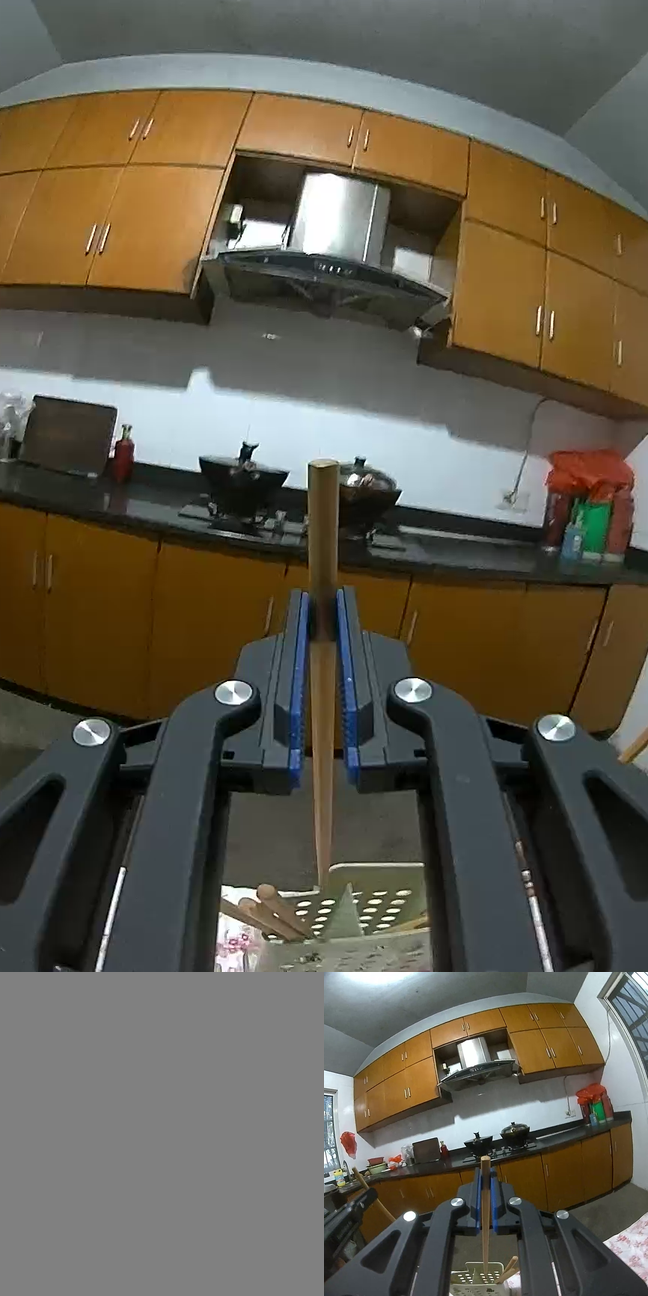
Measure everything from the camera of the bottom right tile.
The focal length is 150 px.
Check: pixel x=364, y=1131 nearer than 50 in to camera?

No

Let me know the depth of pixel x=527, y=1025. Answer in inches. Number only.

55.7

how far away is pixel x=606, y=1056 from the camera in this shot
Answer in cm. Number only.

124.8

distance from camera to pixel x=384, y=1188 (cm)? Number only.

154.1

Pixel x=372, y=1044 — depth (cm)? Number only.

166.4

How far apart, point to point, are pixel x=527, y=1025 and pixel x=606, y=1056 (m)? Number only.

1.042

